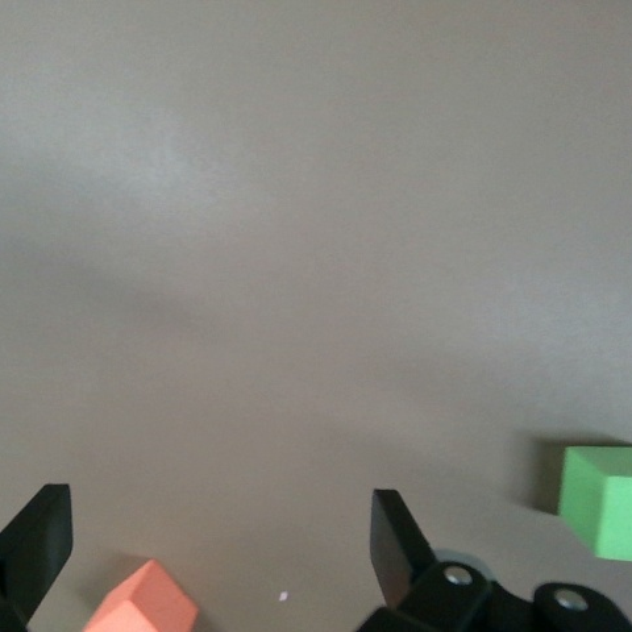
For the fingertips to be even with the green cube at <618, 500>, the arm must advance 16.9 cm.
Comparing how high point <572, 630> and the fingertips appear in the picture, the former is lower.
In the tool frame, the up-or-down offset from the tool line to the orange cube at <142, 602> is 18.9 cm down.
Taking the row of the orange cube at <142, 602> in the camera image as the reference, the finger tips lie above it.
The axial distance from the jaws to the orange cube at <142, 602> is 23.5 cm.
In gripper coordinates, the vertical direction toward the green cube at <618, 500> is down.
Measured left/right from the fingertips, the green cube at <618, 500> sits 25.4 cm to the right.
